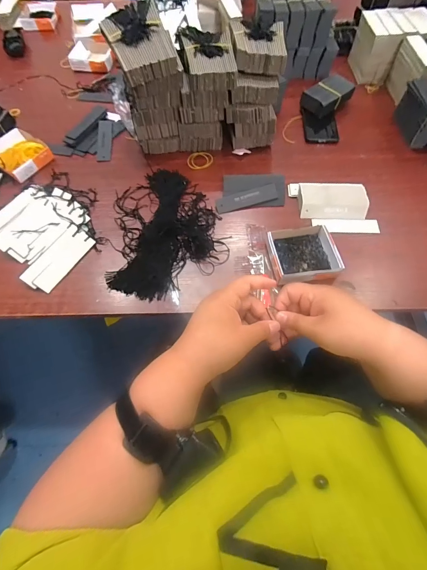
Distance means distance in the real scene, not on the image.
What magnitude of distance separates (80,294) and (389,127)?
0.810m

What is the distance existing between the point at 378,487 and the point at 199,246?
443 millimetres

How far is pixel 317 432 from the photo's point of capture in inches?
10.09

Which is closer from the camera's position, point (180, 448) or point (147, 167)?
point (180, 448)

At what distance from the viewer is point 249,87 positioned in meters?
0.568

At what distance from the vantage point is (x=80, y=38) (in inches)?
34.41

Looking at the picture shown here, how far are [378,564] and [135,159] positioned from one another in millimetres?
733

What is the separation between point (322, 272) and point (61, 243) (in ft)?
1.572

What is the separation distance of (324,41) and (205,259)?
660 mm

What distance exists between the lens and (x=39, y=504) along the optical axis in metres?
0.277

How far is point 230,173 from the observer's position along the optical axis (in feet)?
2.173

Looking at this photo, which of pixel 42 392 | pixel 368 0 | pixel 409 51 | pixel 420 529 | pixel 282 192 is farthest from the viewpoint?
pixel 42 392

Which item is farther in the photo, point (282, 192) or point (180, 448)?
point (282, 192)

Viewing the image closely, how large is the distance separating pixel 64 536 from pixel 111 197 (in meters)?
0.559

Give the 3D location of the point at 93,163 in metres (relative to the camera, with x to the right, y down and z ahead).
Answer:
(-0.276, -0.278, 0.684)

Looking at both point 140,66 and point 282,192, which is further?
point 282,192

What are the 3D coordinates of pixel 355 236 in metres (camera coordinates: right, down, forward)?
(0.278, -0.096, 0.581)

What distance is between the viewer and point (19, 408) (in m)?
1.145

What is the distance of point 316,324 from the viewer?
12.51 inches

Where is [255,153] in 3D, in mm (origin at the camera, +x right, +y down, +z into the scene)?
(98, -306, 692)

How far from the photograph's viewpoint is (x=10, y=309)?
20.14 inches

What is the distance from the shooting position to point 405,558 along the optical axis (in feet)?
0.558

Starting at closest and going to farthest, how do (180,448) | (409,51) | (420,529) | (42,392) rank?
(420,529)
(180,448)
(409,51)
(42,392)
